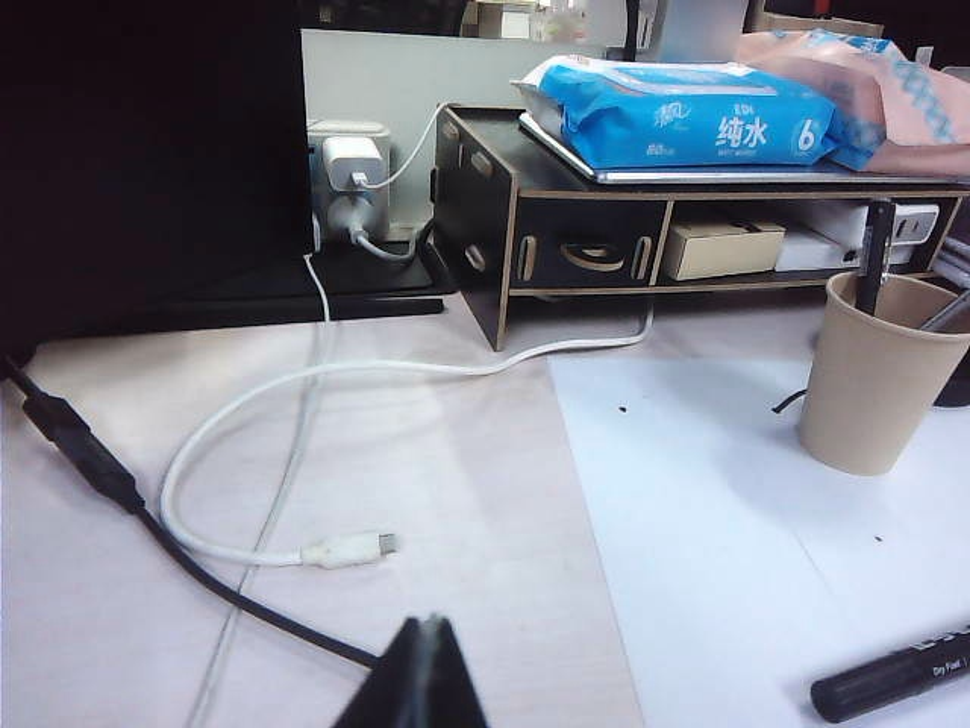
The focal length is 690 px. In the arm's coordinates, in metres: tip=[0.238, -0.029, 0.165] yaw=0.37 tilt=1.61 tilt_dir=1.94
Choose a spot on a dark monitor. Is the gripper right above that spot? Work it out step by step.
Dark monitor: pixel (153, 117)
Where the gripper would land: below the image
Gap right in the image ≈ -0.163 m
Gap up in the image ≈ 0.287 m
Image right, in the arm's axes = (cos(yaw), sin(yaw)) = (cos(0.37), sin(0.37)) = (0.932, 0.362)
Image up, in the arm's axes = (-sin(yaw), cos(yaw)) = (-0.362, 0.932)
Move = gap right × image right + gap up × image up = -0.163 × (0.932, 0.362) + 0.287 × (-0.362, 0.932) = (-0.256, 0.208) m
Goal = tip + move = (0.238, -0.029) + (-0.256, 0.208) = (-0.018, 0.179) m
Distance to move = √((-0.256)² + 0.208²) = 0.330 m
Lined up (within 0.02 m)? 0.330 ≥ 0.02, so no
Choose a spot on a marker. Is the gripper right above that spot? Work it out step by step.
Marker: pixel (931, 663)
Where the gripper would land: below the image
Gap right in the image ≈ 0.183 m
Gap up in the image ≈ 0.116 m
Image right, in the arm's axes = (cos(yaw), sin(yaw)) = (cos(0.37), sin(0.37)) = (0.932, 0.362)
Image up, in the arm's axes = (-sin(yaw), cos(yaw)) = (-0.362, 0.932)
Move = gap right × image right + gap up × image up = 0.183 × (0.932, 0.362) + 0.116 × (-0.362, 0.932) = (0.129, 0.174) m
Goal = tip + move = (0.238, -0.029) + (0.129, 0.174) = (0.367, 0.145) m
Distance to move = √(0.129² + 0.174²) = 0.217 m
Lined up (within 0.02 m)? 0.217 ≥ 0.02, so no
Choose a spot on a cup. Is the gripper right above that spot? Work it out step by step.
Cup: pixel (881, 370)
Where the gripper would land: below the image
Gap right in the image ≈ 0.202 m
Gap up in the image ≈ 0.238 m
Image right, in the arm's axes = (cos(yaw), sin(yaw)) = (cos(0.37), sin(0.37)) = (0.932, 0.362)
Image up, in the arm's axes = (-sin(yaw), cos(yaw)) = (-0.362, 0.932)
Move = gap right × image right + gap up × image up = 0.202 × (0.932, 0.362) + 0.238 × (-0.362, 0.932) = (0.102, 0.295) m
Goal = tip + move = (0.238, -0.029) + (0.102, 0.295) = (0.340, 0.266) m
Distance to move = √(0.102² + 0.295²) = 0.312 m
Lined up (within 0.02 m)? 0.312 ≥ 0.02, so no
